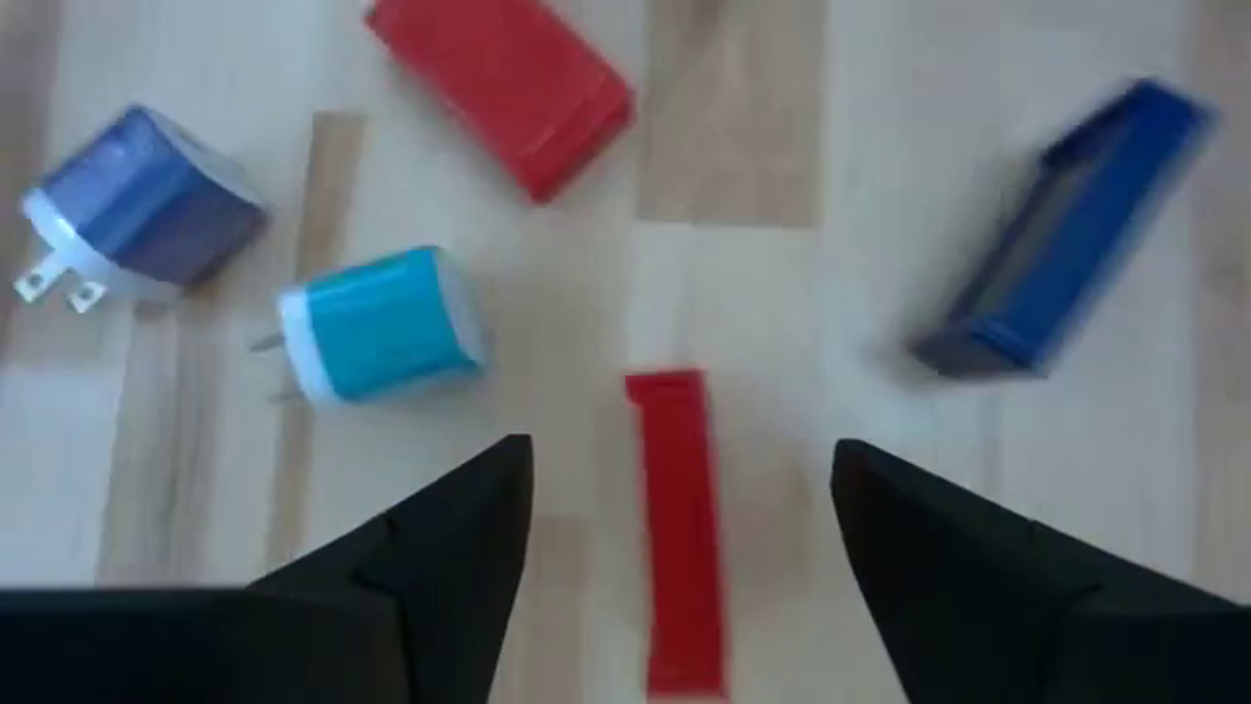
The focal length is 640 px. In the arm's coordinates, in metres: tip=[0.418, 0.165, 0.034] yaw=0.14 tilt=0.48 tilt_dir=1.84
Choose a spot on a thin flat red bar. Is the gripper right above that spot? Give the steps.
Thin flat red bar: at (673, 519)
Spot straight below the gripper: (686, 461)
Error right in the picture ≈ -0.003 m
Error up in the picture ≈ -0.011 m
Picture right, in the arm's axes = (cos(yaw), sin(yaw)) = (cos(0.14), sin(0.14)) = (0.990, 0.140)
Picture up, in the arm's axes = (-sin(yaw), cos(yaw)) = (-0.140, 0.990)
Move = error right · picture right + error up · picture up = -0.003 · (0.990, 0.140) + (-0.011) · (-0.140, 0.990) = (-0.001, -0.011) m
Goal = tip + move = (0.418, 0.165) + (-0.001, -0.011) = (0.417, 0.154) m
Distance to move = √((-0.001)² + (-0.011)²) = 0.011 m
Lined up (within 0.02 m)? 0.011 < 0.02, so yes
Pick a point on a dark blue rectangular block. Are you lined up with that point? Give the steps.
Dark blue rectangular block: at (1066, 223)
Spot straight below the gripper: (686, 461)
Error right in the picture ≈ 0.071 m
Error up in the picture ≈ 0.044 m
Picture right, in the arm's axes = (cos(yaw), sin(yaw)) = (cos(0.14), sin(0.14)) = (0.990, 0.140)
Picture up, in the arm's axes = (-sin(yaw), cos(yaw)) = (-0.140, 0.990)
Move = error right · picture right + error up · picture up = 0.071 · (0.990, 0.140) + 0.044 · (-0.140, 0.990) = (0.064, 0.053) m
Goal = tip + move = (0.418, 0.165) + (0.064, 0.053) = (0.482, 0.218) m
Distance to move = √(0.064² + 0.053²) = 0.083 m
Lined up (within 0.02 m)? 0.083 ≥ 0.02, so no
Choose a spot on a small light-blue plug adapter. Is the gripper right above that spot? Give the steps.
Small light-blue plug adapter: at (372, 321)
Spot straight below the gripper: (686, 461)
Error right in the picture ≈ -0.064 m
Error up in the picture ≈ 0.027 m
Picture right, in the arm's axes = (cos(yaw), sin(yaw)) = (cos(0.14), sin(0.14)) = (0.990, 0.140)
Picture up, in the arm's axes = (-sin(yaw), cos(yaw)) = (-0.140, 0.990)
Move = error right · picture right + error up · picture up = -0.064 · (0.990, 0.140) + 0.027 · (-0.140, 0.990) = (-0.067, 0.018) m
Goal = tip + move = (0.418, 0.165) + (-0.067, 0.018) = (0.351, 0.183) m
Distance to move = √((-0.067)² + 0.018²) = 0.069 m
Lined up (within 0.02 m)? 0.069 ≥ 0.02, so no
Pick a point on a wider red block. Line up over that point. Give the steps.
Wider red block: at (505, 88)
Spot straight below the gripper: (686, 461)
Error right in the picture ≈ -0.040 m
Error up in the picture ≈ 0.083 m
Picture right, in the arm's axes = (cos(yaw), sin(yaw)) = (cos(0.14), sin(0.14)) = (0.990, 0.140)
Picture up, in the arm's axes = (-sin(yaw), cos(yaw)) = (-0.140, 0.990)
Move = error right · picture right + error up · picture up = -0.040 · (0.990, 0.140) + 0.083 · (-0.140, 0.990) = (-0.051, 0.077) m
Goal = tip + move = (0.418, 0.165) + (-0.051, 0.077) = (0.367, 0.242) m
Distance to move = √((-0.051)² + 0.077²) = 0.092 m
Lined up already (within 0.02 m)? 0.092 ≥ 0.02, so no
